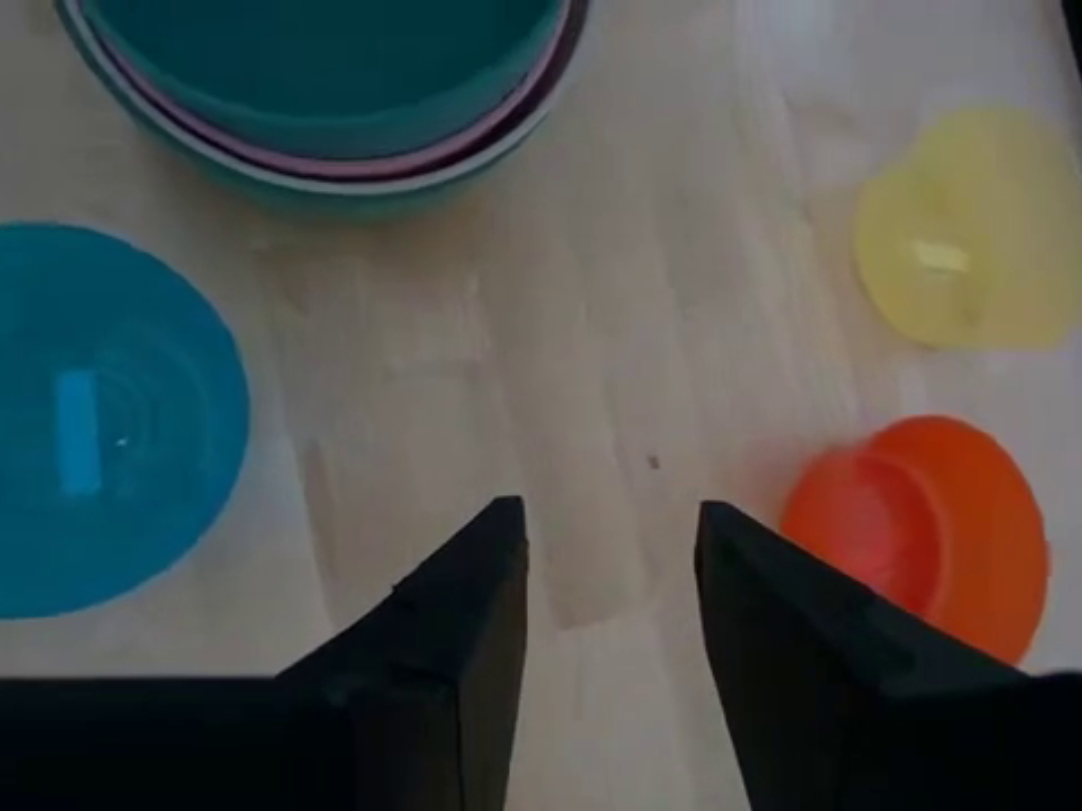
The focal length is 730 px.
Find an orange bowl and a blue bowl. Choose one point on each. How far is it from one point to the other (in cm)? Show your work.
Orange bowl: pixel (925, 530), depth ≈ 36.1 cm
Blue bowl: pixel (21, 417), depth ≈ 26.0 cm
Gap across the image ≈ 38.3 cm
Depth gap = 36.1 - 26.0 = 10.1 cm
Straight-line distance = √(gap across the image² + depth gap²) = √(38.3² + 10.1²) = 39.6 cm
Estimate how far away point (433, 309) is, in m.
0.309
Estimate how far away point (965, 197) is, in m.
0.396
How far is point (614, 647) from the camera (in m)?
0.314
